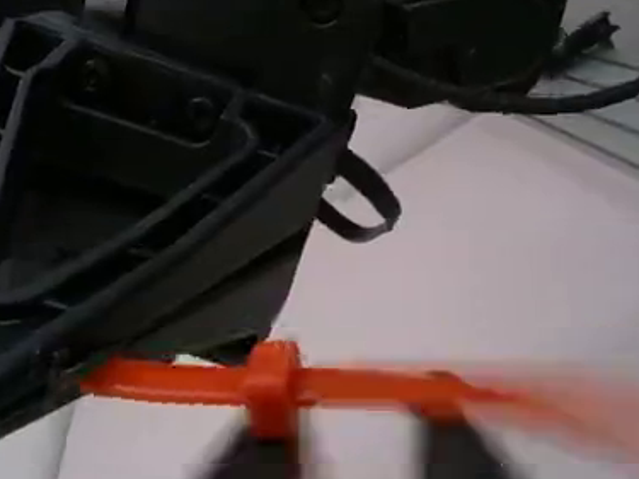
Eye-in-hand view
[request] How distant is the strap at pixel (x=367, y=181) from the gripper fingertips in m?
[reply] 0.089 m
